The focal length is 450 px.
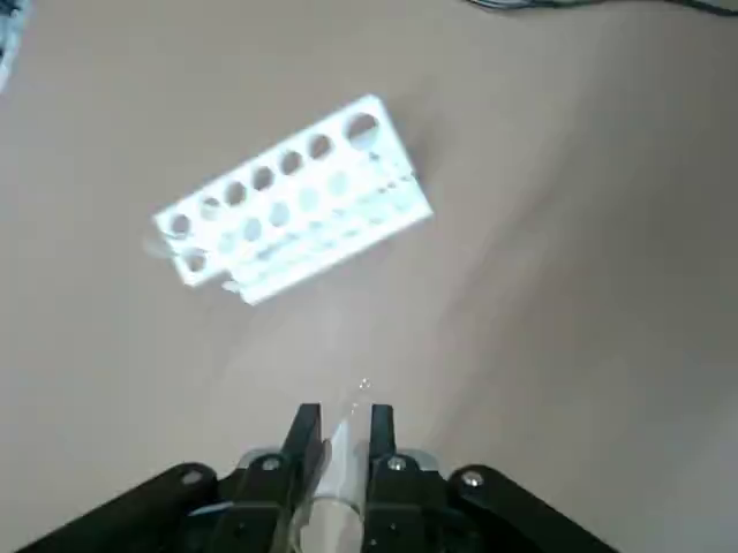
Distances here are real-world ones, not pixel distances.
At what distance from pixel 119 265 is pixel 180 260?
0.178 meters

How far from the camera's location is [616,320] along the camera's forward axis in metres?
0.431

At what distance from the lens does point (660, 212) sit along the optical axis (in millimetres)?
417

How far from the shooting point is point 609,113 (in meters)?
0.418

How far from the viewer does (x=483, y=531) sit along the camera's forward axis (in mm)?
96

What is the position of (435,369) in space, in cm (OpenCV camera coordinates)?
(6.7, 9.0, 46.4)

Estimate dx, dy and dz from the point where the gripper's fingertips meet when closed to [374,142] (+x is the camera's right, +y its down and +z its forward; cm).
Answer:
(1.1, -16.7, 21.5)

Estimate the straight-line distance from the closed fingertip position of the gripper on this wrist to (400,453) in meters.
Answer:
0.045

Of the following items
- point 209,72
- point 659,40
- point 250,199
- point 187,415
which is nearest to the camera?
point 250,199

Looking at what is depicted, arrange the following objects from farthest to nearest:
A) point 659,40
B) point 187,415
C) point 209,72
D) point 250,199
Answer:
1. point 187,415
2. point 209,72
3. point 659,40
4. point 250,199

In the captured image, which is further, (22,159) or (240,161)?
(22,159)

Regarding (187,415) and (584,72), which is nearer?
(584,72)

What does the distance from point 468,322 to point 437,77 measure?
246mm

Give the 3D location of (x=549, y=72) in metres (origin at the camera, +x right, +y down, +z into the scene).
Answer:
(0.171, -0.202, 0.425)

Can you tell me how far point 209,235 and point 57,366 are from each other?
32.8 cm

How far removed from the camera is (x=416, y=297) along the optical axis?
46.2 centimetres

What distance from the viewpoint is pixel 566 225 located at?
0.432 m

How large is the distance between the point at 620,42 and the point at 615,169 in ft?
0.386

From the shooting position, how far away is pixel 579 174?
1.399 feet

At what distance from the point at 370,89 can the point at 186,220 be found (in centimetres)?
22.5

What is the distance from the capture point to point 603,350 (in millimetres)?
434

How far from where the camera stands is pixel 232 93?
480 millimetres

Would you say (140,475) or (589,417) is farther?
(140,475)

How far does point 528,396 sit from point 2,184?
2.148 ft

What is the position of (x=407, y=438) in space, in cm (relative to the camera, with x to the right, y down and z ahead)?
(3.9, 16.5, 47.5)

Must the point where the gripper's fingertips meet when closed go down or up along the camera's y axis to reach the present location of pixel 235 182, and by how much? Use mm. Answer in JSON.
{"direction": "up", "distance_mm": 137}

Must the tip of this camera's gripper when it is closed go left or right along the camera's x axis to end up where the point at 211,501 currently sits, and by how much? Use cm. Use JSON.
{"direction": "left", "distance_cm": 2.9}
